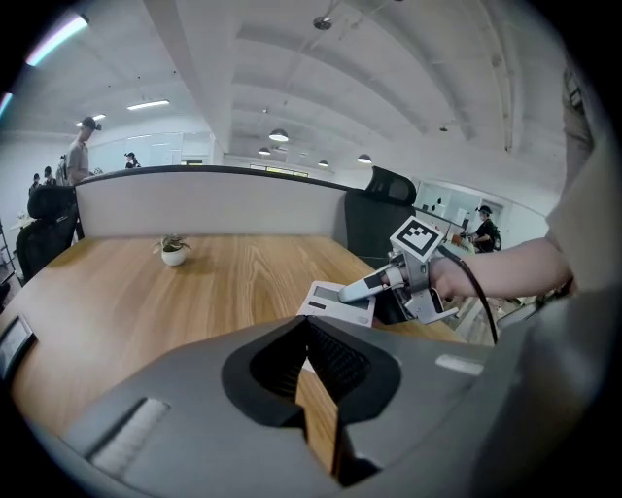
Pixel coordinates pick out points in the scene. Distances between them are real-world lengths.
[request] Distance from point (244, 179) to point (406, 314)?
[reply] approximately 63.0 cm
[request] Is point (321, 288) set back farther from the camera than point (431, 277)? Write 1 for yes and 0 for no.
[reply] 1
[request] What distance separates point (262, 309) from the camera?
[reply] approximately 25.7 cm
[request] Has point (406, 314) got more than 10 cm of space between it and the camera? Write 1 for yes and 0 for no.
[reply] 1
[request] How far away from the viewer does point (393, 314) sit?
[reply] approximately 20.9 cm
